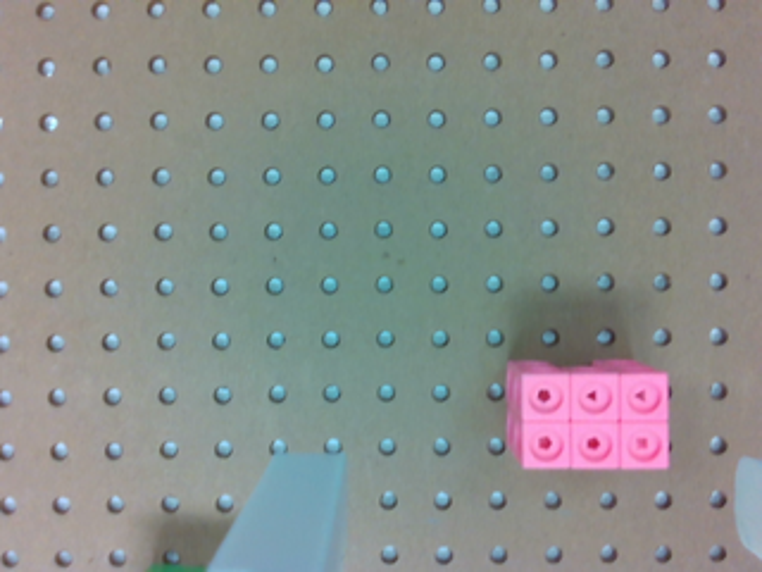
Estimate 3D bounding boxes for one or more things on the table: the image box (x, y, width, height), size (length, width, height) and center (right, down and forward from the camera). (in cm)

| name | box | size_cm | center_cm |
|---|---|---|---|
| pink block | [507, 362, 65, 60] | [2.2, 2.2, 4.0] | [6.6, 4.4, 31.8] |

